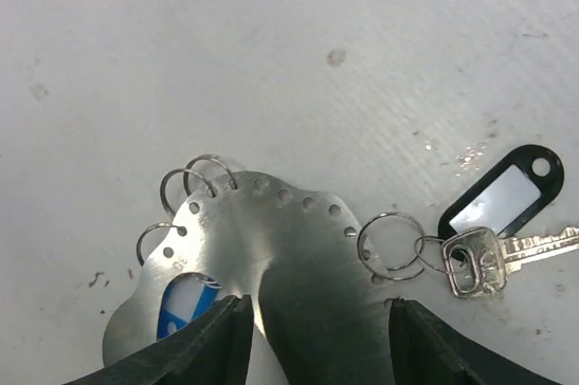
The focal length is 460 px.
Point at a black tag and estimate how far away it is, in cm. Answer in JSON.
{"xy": [502, 197], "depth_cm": 15.8}
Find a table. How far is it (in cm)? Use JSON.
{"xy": [41, 84], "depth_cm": 18.9}
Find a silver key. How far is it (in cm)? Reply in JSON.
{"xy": [507, 251], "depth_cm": 15.8}
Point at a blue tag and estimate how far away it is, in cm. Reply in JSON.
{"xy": [184, 301], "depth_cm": 17.4}
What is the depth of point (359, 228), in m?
0.167
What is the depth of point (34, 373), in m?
0.193
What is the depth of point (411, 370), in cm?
12.2
